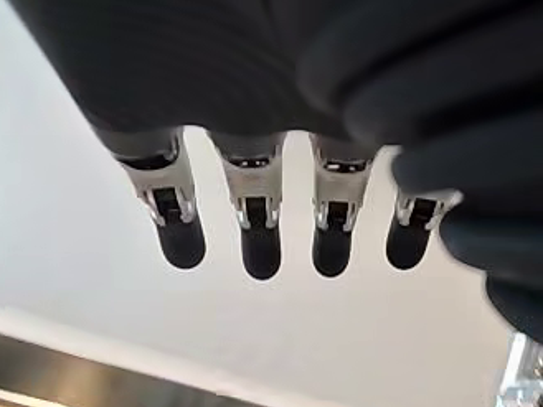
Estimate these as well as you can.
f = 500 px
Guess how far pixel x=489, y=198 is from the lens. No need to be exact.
Roughly 6 cm.
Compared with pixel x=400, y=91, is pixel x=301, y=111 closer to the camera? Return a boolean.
False
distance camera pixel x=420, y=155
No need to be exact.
Roughly 7 cm from the viewpoint.
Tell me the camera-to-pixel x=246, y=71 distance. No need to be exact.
Estimated at 8 cm.
